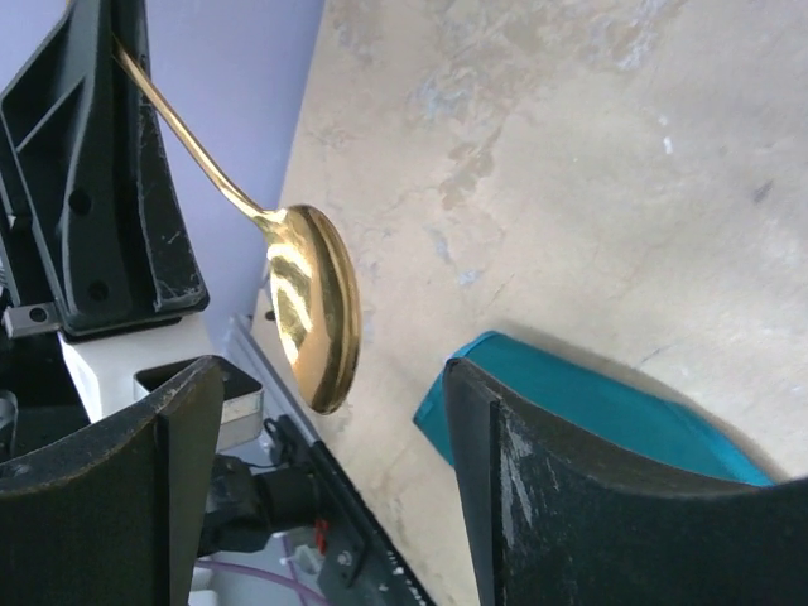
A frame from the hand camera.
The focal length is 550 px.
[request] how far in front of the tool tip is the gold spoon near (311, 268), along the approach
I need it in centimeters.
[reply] 1 centimeter
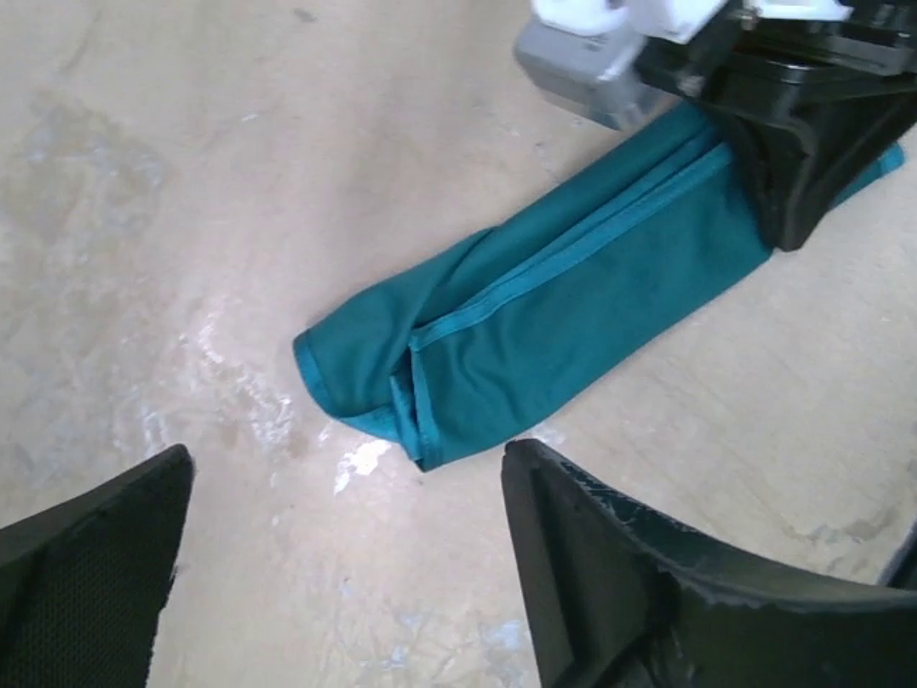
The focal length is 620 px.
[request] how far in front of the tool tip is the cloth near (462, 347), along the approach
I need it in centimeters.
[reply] 12 centimeters
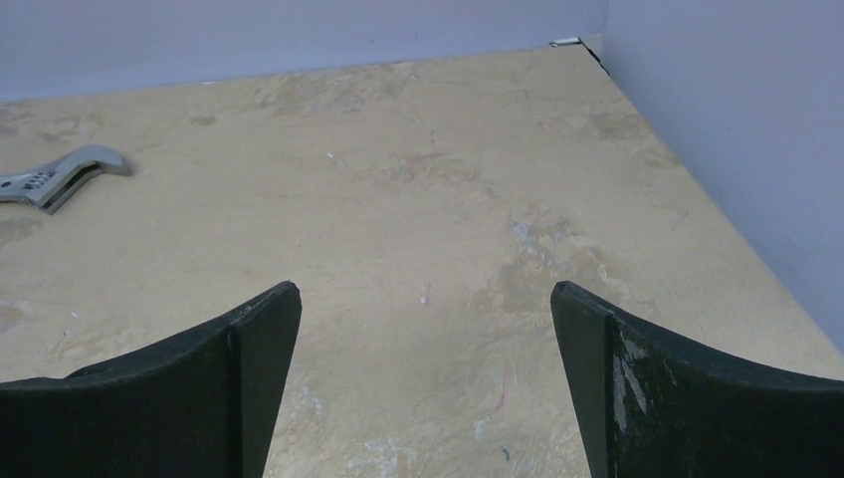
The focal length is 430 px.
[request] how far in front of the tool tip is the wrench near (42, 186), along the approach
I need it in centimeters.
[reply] 15 centimeters
